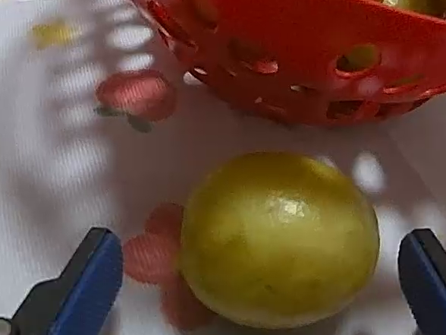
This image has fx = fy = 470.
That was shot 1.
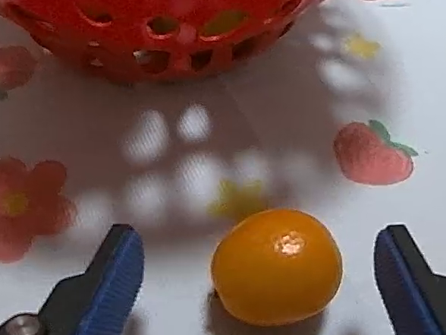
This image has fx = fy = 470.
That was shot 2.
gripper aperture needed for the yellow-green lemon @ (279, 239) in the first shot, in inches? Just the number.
2.1
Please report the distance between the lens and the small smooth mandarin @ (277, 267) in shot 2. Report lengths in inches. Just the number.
4.8
